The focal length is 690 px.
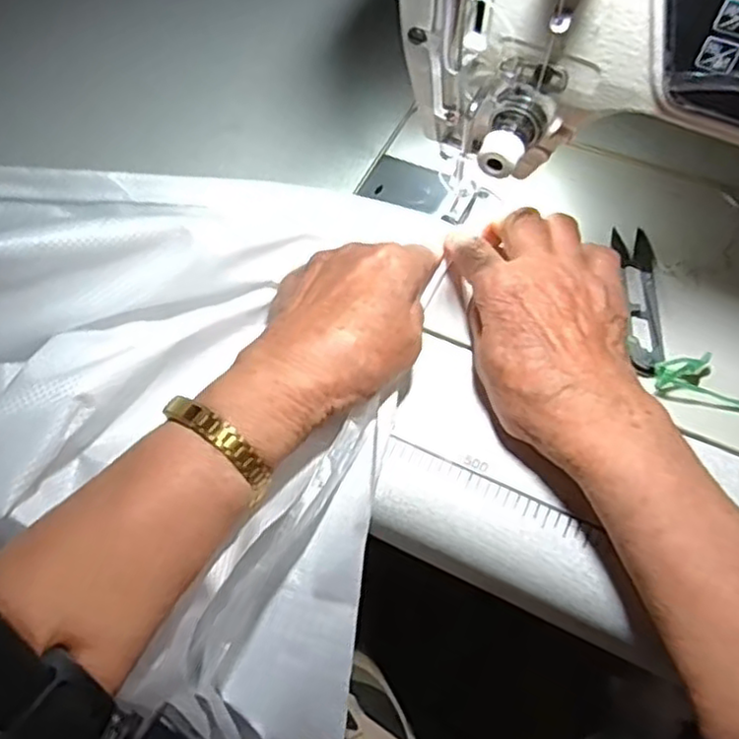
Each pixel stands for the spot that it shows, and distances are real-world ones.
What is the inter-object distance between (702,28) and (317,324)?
0.180 meters

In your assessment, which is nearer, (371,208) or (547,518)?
(547,518)

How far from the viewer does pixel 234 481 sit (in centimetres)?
27.4

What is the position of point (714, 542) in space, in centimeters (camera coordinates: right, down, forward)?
(13.2, 6.6, 27.3)

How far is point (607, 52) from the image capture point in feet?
0.869

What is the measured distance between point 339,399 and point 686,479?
0.146 meters

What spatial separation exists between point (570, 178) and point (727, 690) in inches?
11.81

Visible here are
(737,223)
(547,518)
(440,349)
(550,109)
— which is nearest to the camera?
(550,109)

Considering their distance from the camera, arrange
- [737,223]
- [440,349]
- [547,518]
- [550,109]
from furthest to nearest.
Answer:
[737,223] → [440,349] → [547,518] → [550,109]

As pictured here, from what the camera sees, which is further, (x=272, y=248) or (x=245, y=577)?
(x=272, y=248)

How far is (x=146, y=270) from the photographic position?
333 millimetres

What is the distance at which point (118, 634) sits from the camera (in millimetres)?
245

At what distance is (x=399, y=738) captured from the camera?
0.422 metres

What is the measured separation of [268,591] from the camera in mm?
331

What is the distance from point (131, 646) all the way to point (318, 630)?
9.0cm

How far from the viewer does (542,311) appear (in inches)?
13.13

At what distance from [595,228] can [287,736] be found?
322 mm

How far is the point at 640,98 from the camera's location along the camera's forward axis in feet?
0.895

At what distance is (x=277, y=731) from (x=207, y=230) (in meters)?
0.232

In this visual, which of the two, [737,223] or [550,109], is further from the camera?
[737,223]

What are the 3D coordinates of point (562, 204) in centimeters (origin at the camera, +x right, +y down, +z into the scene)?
(11.9, -10.2, 43.2)

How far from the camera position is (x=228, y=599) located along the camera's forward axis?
0.286 metres

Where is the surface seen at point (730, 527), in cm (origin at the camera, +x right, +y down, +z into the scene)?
(14.0, 6.1, 27.7)
